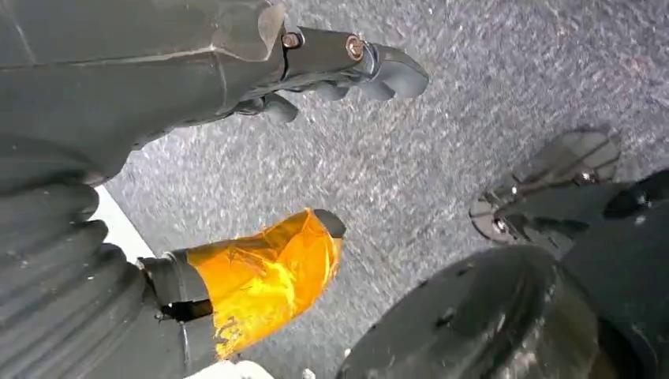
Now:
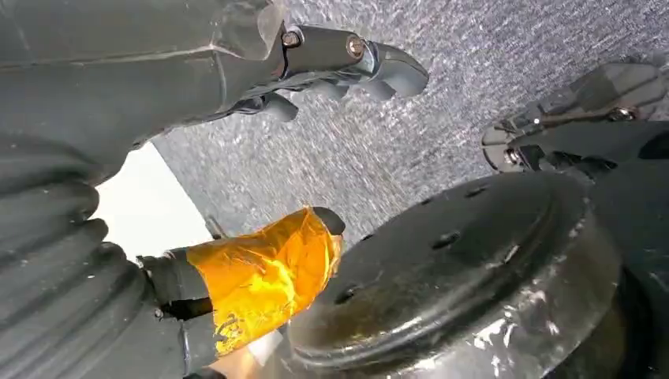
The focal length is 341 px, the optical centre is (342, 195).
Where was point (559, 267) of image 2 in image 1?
[542, 329]
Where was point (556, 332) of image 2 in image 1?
out of view
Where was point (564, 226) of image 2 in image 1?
[540, 292]
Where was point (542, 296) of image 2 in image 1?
[532, 357]
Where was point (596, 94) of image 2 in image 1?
[561, 160]
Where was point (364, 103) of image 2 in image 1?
[354, 190]
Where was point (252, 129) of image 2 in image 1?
[248, 227]
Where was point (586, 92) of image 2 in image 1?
[552, 159]
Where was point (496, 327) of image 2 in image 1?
out of view
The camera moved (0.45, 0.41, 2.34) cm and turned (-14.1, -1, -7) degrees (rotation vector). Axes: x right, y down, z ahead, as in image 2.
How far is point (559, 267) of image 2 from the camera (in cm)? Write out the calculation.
Same point in image 1: (542, 329)
Lens distortion: small
With the camera's turn undone = (542, 329) rotated by (14.1, 1, 7) degrees = (524, 262)
Disparity in x = 524 - 559 = -35 px
Pixels from centre = 524 - 342 = 182 px
Depth = (focal length * move right - pixels from centre * move ahead) / disparity = (341 * 0.45 - 182 * 2.34) / (-35) = (153.45 - 425.88) / (-35) = -272.43 / (-35) = 7.8 cm
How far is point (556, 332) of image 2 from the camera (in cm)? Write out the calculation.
Same point in image 1: out of view, so can't triangulate
Depth by eye: about 7.2 cm
